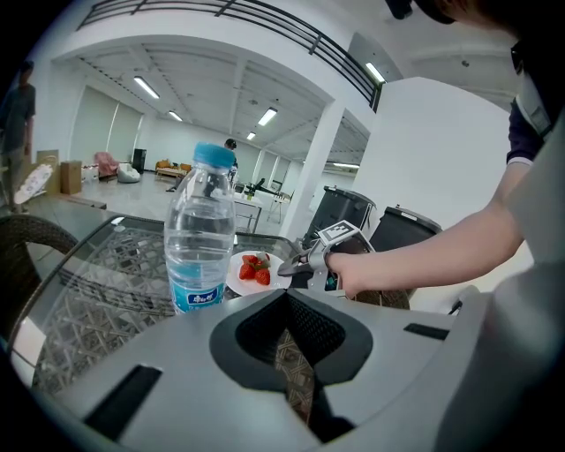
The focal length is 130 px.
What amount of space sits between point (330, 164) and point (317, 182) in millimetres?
3445

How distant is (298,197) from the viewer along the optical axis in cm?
184.5

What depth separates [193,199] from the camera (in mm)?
83

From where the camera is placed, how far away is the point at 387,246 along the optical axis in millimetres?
898

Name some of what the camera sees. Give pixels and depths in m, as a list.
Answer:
- bottle (200, 234): 0.088 m

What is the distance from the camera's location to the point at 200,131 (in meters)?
4.009

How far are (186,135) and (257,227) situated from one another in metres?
4.751

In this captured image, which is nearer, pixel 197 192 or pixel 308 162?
pixel 197 192

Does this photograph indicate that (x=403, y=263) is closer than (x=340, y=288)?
Yes

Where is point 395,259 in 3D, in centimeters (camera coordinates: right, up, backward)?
(14.7, -4.6, -14.1)

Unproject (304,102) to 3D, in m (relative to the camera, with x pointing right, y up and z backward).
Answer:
(0.387, 2.292, -1.963)

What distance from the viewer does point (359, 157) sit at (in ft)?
10.981

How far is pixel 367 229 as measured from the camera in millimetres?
1507

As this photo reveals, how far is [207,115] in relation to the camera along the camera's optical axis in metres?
3.135

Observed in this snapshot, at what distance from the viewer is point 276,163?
539.1cm

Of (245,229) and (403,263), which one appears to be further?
(245,229)

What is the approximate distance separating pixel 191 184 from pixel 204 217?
0.087 feet

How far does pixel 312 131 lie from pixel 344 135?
0.837m
